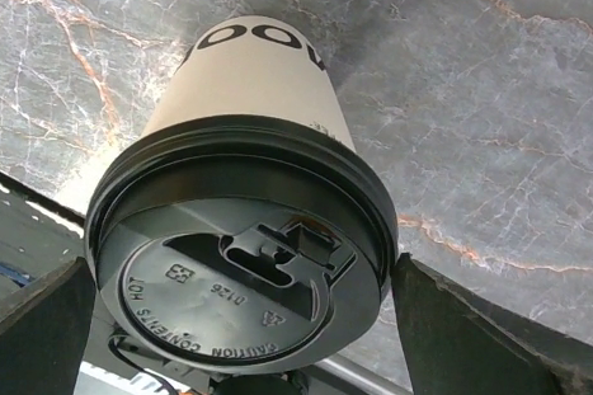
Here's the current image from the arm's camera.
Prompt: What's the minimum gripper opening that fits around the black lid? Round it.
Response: 8 cm

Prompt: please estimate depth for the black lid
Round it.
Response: 13 cm

